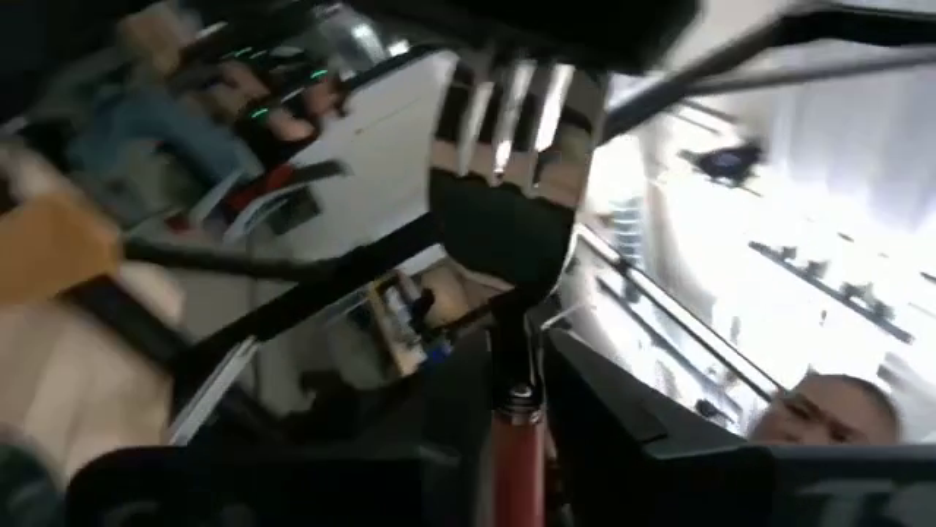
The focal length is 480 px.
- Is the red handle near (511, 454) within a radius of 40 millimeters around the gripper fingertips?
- Yes.
